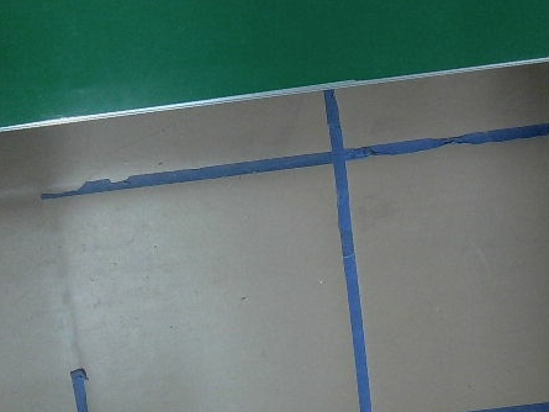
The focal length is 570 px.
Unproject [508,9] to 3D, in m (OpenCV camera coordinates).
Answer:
(0.160, -0.134, 0.386)

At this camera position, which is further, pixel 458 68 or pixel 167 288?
pixel 167 288

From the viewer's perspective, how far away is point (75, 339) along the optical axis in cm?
49.9

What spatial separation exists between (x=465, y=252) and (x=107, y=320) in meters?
0.31

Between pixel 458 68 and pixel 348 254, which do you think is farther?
pixel 348 254

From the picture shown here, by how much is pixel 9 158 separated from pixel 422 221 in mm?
348

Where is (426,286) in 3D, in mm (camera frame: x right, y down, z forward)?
(129, 69, 479)

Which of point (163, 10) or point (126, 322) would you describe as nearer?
point (163, 10)

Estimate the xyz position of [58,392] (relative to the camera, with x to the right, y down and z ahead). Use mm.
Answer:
(-189, 164, 504)

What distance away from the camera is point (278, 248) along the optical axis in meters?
0.48

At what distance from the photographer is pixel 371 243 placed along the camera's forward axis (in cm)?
47.8

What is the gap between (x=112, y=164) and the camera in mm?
482

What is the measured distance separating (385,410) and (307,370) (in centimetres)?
7.7

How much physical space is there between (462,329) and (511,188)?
128 millimetres

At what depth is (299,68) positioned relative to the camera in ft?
1.29

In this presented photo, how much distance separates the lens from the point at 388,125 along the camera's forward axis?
1.533 feet

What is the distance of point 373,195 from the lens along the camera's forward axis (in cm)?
47.4

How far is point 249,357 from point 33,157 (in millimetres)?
247

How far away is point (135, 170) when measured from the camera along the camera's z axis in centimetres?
48.2

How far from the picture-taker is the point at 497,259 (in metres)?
0.47

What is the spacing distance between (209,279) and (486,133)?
0.26 meters
